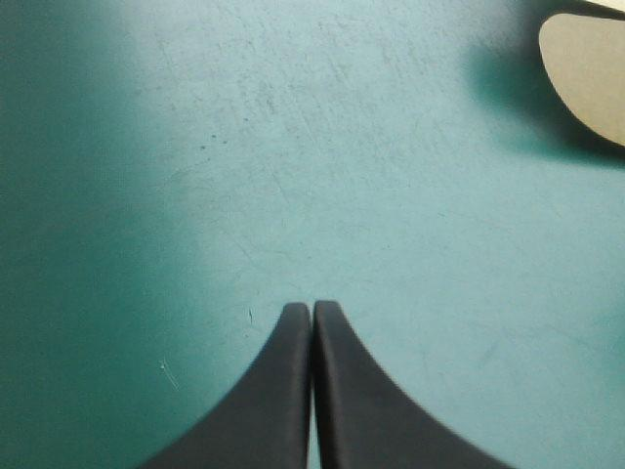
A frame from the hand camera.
Camera-to-pixel (x=174, y=158) range?
1) 1127 mm
2) 199 mm
3) 355 mm
4) 632 mm
3)
Camera-to-pixel (x=476, y=299) range?
1) 152 mm
2) 307 mm
3) 1260 mm
4) 622 mm
2)
Camera-to-pixel (x=270, y=213) range?
1) 725 mm
2) 1577 mm
3) 3432 mm
4) 333 mm
4)
